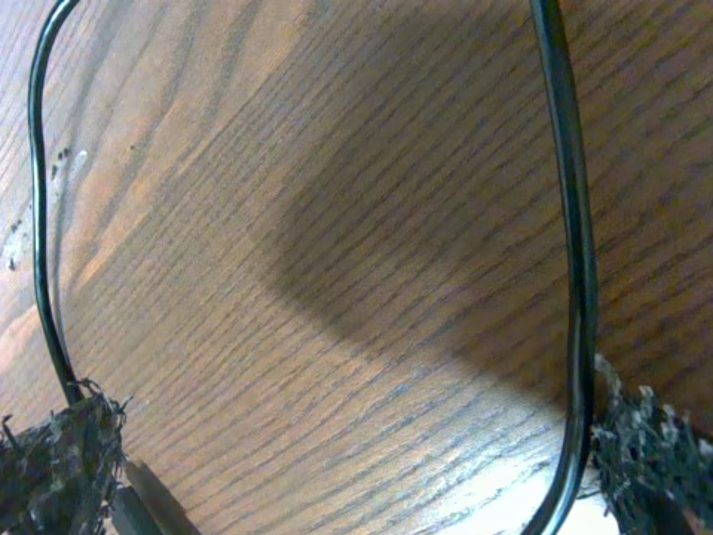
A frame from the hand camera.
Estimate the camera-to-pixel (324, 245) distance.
0.132 metres
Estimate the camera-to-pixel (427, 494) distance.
0.119 metres
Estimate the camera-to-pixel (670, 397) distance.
0.093 metres
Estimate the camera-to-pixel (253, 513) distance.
0.149 metres
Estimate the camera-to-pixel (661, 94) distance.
0.092 metres
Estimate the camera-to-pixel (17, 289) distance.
0.218 metres
